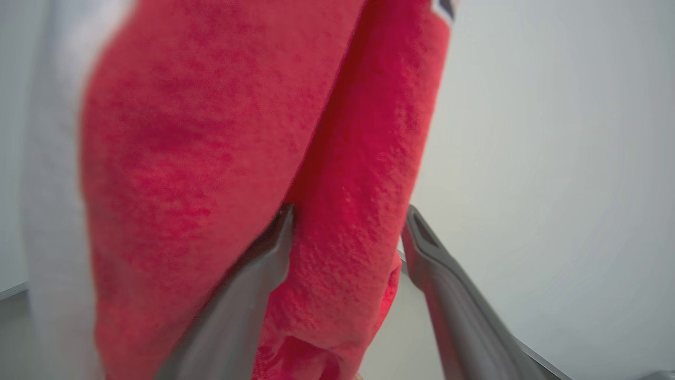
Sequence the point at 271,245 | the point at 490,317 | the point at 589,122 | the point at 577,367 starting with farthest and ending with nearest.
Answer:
the point at 577,367, the point at 589,122, the point at 271,245, the point at 490,317

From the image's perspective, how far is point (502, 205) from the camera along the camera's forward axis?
1.568ft

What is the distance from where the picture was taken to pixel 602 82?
0.337 m

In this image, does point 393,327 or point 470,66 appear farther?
point 393,327

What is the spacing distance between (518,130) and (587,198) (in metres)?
0.150

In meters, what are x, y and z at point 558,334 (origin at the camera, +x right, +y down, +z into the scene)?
(0.436, 0.285, 0.489)

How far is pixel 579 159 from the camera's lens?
0.385m

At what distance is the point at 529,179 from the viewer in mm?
436

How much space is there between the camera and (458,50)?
0.431 m

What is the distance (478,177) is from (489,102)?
13.7 centimetres

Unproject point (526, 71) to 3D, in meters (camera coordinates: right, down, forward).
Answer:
(0.290, -0.182, 0.386)

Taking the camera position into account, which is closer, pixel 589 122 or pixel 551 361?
pixel 589 122

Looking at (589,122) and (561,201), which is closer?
(589,122)

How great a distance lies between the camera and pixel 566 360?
0.494 metres

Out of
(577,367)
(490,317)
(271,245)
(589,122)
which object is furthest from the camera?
(577,367)

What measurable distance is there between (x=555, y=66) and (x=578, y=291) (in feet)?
1.276

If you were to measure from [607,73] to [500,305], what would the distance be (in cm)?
46.0

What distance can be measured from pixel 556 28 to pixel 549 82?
0.073 meters

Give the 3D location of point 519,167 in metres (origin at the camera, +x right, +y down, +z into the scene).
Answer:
(0.315, -0.039, 0.439)

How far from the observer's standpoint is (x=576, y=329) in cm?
46.7

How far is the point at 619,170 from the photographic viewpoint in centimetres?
35.9

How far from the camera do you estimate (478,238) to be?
0.527 m

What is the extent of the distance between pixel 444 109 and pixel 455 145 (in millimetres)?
72
